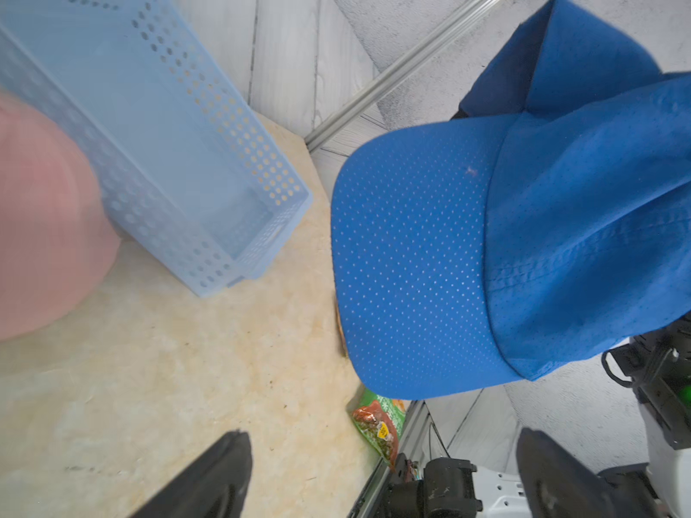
The distance between the lens and pixel column 263, row 484 is 32 centimetres.
Of pixel column 427, row 172 and pixel column 77, row 116, the lower depth value goes to pixel column 427, row 172.
Pixel column 522, row 411 appears at a camera distance of 66 centimetres.
Between pixel column 442, row 202 and pixel column 303, row 499, the one that lies farther from the camera is pixel column 303, row 499.
The vector from pixel column 77, row 116 to pixel column 263, row 484 has a length of 36 centimetres.
